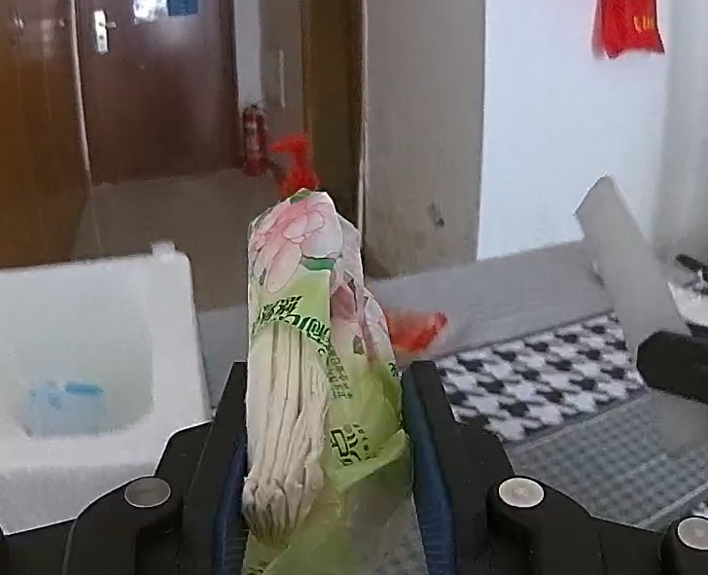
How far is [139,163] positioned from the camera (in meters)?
3.67

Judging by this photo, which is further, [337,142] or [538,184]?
[337,142]

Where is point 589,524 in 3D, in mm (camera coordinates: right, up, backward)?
(33, -34, -76)

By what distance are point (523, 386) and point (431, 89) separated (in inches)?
54.40

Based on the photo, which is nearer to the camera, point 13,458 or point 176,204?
point 13,458

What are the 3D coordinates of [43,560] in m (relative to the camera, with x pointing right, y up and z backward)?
(-0.044, -0.041, -0.072)

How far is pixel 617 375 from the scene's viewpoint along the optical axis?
18.89 inches

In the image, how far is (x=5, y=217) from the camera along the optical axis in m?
1.45

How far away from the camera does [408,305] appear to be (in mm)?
605

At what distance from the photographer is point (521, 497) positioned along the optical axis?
0.269ft

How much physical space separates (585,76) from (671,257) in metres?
0.82

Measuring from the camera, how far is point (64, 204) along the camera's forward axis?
251.1 cm

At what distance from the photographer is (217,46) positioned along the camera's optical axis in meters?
3.55

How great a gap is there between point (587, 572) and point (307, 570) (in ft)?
0.16

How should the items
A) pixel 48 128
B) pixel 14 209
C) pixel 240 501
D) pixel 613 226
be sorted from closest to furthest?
pixel 240 501
pixel 613 226
pixel 14 209
pixel 48 128

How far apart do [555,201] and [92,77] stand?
9.795 feet

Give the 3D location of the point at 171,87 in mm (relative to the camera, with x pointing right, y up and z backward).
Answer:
(-1167, 1265, -3550)

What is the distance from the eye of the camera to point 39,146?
2.03 meters

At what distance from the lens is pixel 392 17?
6.019 ft

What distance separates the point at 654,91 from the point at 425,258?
0.92 metres

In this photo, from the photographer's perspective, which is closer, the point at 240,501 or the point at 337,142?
the point at 240,501

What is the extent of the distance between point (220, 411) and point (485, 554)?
0.05m

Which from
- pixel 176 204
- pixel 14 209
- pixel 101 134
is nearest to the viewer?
pixel 14 209
